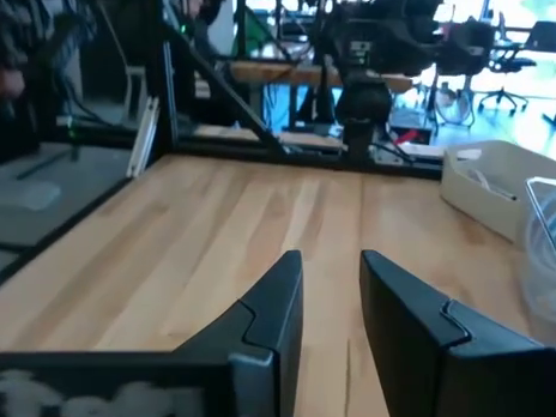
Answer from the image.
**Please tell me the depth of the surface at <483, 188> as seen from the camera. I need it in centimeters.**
approximately 52.7 centimeters

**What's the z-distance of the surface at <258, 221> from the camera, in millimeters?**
approximately 545 millimeters

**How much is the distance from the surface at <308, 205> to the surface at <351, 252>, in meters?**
approximately 0.128 meters

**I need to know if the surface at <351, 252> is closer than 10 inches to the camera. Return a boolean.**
false

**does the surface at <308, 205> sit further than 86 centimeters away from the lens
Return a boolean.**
false

